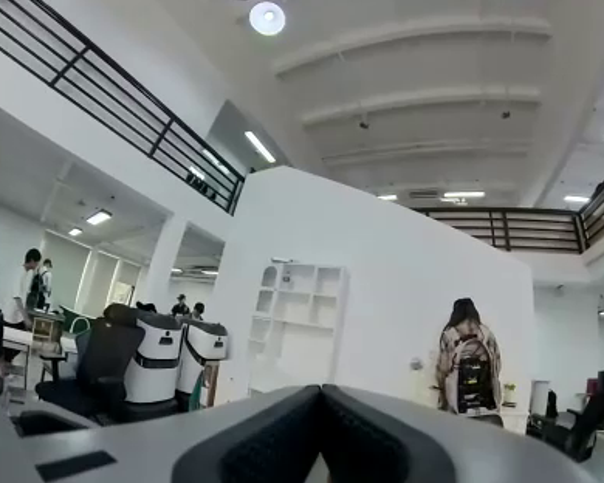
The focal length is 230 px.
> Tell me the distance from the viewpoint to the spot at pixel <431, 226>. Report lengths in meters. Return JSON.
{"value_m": 2.246}
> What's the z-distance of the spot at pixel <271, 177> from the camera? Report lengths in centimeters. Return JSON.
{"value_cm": 378.7}
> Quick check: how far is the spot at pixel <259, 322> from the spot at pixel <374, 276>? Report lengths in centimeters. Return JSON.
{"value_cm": 136.6}
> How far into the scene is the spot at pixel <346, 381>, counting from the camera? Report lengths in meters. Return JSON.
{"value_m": 1.947}
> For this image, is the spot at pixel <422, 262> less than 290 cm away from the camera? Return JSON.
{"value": true}
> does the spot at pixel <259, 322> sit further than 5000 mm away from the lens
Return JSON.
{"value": false}
